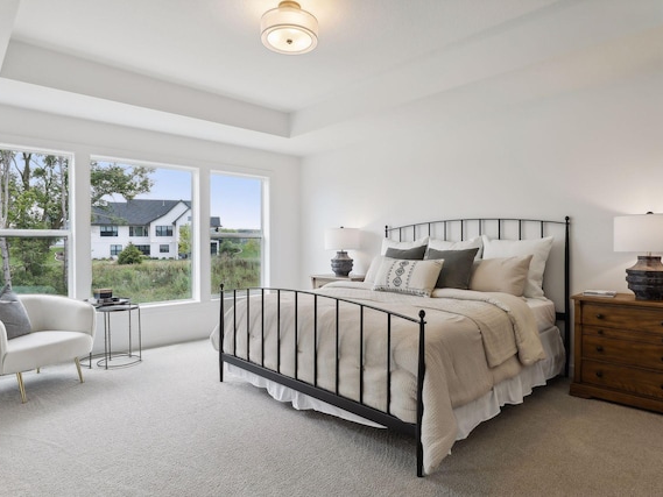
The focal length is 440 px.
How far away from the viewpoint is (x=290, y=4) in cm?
254

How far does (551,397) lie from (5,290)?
13.4ft

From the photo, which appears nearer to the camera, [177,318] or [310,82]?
[310,82]

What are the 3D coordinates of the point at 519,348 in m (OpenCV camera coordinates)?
(1.15, 0.62, 2.67)

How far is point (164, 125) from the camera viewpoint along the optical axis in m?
4.31

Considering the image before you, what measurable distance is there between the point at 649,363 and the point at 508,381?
946 millimetres

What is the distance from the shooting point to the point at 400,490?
6.33ft

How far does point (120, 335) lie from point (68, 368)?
0.64 metres

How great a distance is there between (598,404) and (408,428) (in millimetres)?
1623

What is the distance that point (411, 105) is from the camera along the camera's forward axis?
12.4ft

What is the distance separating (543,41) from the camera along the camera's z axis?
2.78m

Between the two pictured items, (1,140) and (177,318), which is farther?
(177,318)

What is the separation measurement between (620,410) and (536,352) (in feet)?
2.30

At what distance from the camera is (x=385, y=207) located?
4.90 m

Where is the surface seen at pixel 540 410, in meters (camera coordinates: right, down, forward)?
(1.35, 1.05, 2.81)

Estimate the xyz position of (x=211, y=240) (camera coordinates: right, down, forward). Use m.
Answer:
(-1.41, -0.10, 5.16)

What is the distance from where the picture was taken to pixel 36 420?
2688mm

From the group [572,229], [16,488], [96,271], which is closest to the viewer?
[16,488]

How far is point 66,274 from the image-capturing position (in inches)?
163

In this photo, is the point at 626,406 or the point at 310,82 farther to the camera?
the point at 310,82

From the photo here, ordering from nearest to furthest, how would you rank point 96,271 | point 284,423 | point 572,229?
point 284,423 < point 572,229 < point 96,271

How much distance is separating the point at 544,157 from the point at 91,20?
3.49 m

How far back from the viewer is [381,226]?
4943mm
